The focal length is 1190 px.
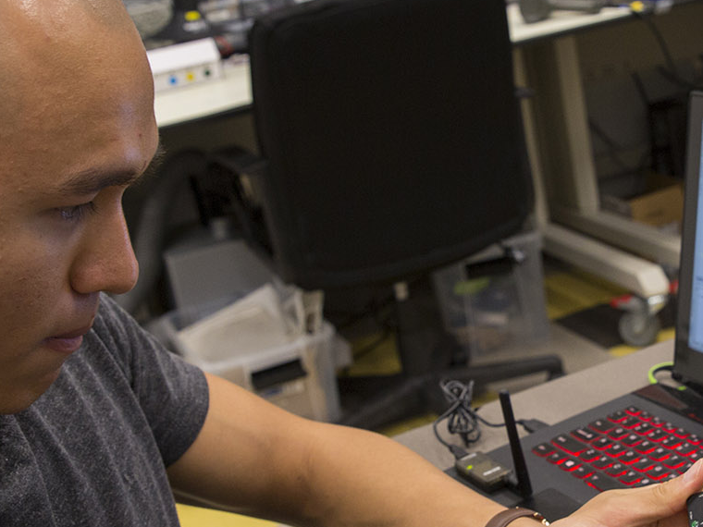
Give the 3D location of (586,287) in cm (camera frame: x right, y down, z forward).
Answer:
(65, 7, 327)

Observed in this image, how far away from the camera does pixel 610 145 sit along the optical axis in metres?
3.94

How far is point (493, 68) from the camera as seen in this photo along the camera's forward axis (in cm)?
230

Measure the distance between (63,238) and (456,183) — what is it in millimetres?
1689

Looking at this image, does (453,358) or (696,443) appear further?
(453,358)

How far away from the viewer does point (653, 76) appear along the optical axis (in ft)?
13.0

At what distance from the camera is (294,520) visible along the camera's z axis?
105 cm

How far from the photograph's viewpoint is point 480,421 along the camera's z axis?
1.12 m

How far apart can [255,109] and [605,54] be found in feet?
6.54

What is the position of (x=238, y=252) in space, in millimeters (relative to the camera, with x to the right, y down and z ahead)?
(-262, -24, 2781)

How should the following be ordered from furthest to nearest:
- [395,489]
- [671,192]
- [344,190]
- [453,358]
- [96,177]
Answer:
1. [671,192]
2. [453,358]
3. [344,190]
4. [395,489]
5. [96,177]

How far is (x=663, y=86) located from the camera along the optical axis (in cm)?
397

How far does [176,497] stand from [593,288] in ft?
7.73

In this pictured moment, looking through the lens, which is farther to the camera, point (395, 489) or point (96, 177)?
point (395, 489)

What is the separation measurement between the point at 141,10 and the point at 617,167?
1764mm

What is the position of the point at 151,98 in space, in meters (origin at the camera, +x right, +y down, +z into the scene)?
(-0.12, -0.10, 0.71)

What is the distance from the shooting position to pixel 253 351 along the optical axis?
8.59 ft

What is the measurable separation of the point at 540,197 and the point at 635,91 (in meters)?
0.58

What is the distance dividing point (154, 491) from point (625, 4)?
2.23m

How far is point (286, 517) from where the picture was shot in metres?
1.05

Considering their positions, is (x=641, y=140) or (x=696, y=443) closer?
(x=696, y=443)

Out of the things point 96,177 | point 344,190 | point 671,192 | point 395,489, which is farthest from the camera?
point 671,192

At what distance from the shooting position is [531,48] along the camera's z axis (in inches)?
139
